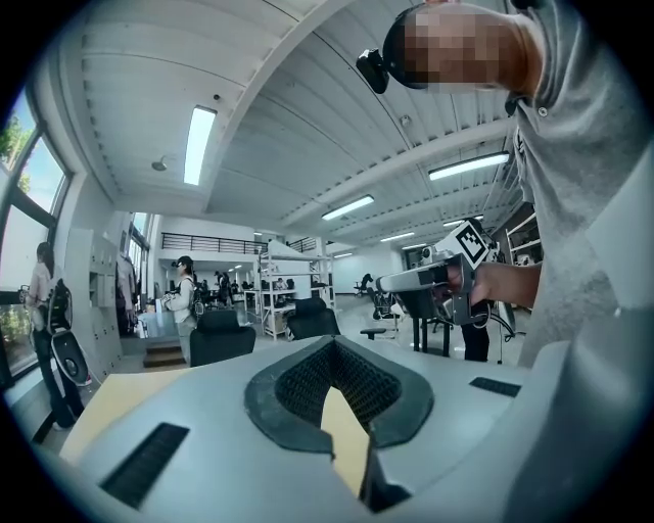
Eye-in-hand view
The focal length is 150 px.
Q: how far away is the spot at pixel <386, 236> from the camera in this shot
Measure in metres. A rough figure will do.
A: 4.74 m
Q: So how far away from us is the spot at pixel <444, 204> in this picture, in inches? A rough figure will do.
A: 126 in
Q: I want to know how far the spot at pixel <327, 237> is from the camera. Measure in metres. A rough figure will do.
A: 4.78 m
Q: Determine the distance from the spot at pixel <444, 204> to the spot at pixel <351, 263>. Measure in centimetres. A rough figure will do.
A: 332 cm
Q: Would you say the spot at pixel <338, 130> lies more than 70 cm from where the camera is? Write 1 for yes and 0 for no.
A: 1
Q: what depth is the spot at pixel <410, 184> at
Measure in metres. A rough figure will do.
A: 2.62 m
